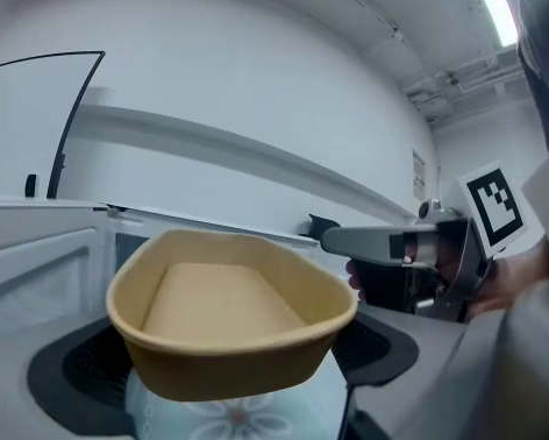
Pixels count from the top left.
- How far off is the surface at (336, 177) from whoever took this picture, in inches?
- 54.5 inches
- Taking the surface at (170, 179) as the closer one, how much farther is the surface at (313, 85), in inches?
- 11.5 inches
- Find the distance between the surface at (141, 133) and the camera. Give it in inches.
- 31.9 inches
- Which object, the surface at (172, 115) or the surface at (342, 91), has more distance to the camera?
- the surface at (342, 91)
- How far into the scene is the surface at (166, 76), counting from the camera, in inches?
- 28.9 inches
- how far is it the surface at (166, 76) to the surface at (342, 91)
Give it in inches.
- 55.3 inches
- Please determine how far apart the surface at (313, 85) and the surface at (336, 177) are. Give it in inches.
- 29.5 inches
